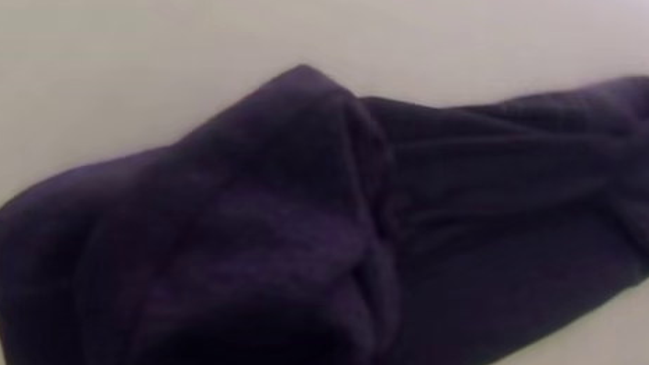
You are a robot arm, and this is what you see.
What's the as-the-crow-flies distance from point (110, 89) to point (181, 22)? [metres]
0.060 metres
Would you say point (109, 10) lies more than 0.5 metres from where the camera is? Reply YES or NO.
NO
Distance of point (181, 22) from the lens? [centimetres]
27.1 centimetres
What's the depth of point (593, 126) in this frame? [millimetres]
343 millimetres
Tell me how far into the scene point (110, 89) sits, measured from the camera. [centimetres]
24.7 centimetres
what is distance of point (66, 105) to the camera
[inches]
9.3 inches
